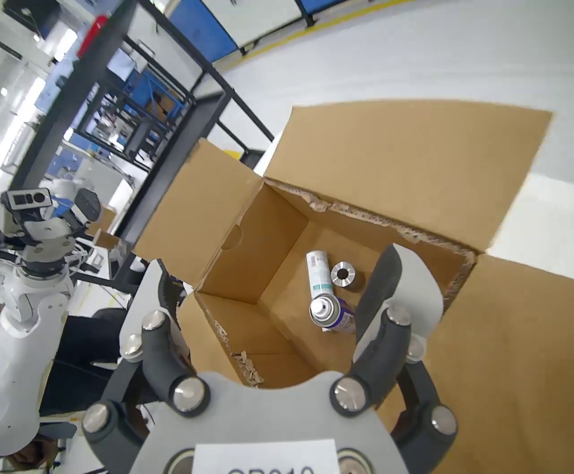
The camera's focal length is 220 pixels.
Tell me how far into the scene the spot at (x=328, y=42) sits, measured from the camera. In mm, please.
1931
If I'm looking through this camera, how far away is the spot at (x=223, y=211)? In mm, please.
366
How far off is the spot at (x=223, y=211) from the spot at (x=302, y=227)? In mm, please.
171
Can you tell me whether the spot at (x=86, y=360) or the spot at (x=302, y=227) is closer to the camera?
spot at (x=302, y=227)
How far does the spot at (x=161, y=172) lie from the point of view of this shot? In mm, please.
838
In this picture, how far from the camera is the spot at (x=436, y=296)? In mm, please.
76
depth of the spot at (x=370, y=319)
In mm, please.
84
What is the Euclidean distance between the spot at (x=161, y=172) and the spot at (x=436, y=296)? In mm, please.
956
